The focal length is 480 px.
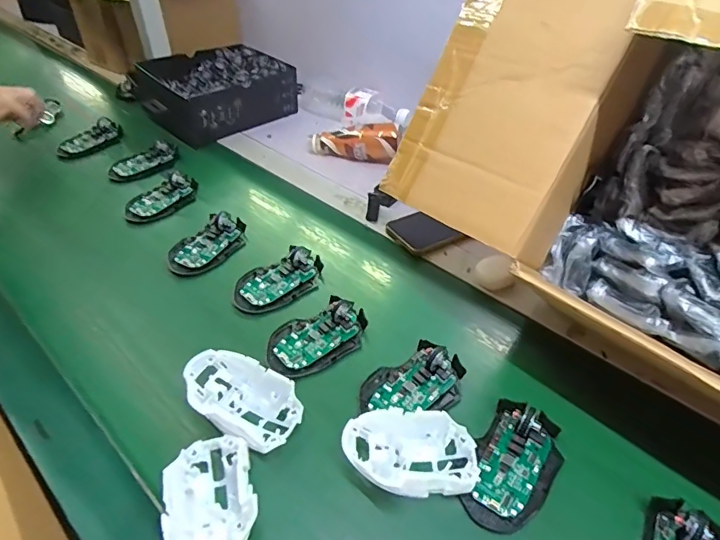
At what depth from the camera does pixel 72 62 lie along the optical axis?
121.9 cm

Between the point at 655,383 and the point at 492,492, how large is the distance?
0.231 meters

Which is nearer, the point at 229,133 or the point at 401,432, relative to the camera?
the point at 401,432

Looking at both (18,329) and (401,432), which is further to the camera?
(18,329)

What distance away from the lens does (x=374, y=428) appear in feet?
1.372

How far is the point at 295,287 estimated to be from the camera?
0.576m

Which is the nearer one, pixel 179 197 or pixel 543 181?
pixel 543 181

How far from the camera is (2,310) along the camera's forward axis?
0.563 m

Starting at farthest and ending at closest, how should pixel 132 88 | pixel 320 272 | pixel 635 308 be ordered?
pixel 132 88 → pixel 320 272 → pixel 635 308

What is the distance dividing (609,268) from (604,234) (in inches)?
1.34

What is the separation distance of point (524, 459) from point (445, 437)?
6.9 centimetres

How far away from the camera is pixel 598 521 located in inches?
17.44

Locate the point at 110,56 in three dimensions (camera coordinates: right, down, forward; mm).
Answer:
(-596, -509, 1145)

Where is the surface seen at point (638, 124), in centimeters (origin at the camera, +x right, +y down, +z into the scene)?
(26.7, -14.0, 46.0)

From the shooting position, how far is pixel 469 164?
0.457 m

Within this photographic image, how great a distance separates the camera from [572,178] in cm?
43.6

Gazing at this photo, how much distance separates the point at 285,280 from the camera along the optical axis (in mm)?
580

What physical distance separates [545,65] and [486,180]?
11.0cm

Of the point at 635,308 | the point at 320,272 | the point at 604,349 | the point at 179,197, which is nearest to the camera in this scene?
the point at 635,308

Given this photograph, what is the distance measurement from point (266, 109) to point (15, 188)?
49.8 centimetres

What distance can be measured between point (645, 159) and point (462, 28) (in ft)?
0.703

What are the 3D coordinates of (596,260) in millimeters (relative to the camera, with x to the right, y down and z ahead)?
(238, -10, 484)

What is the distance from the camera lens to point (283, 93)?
2.954 feet
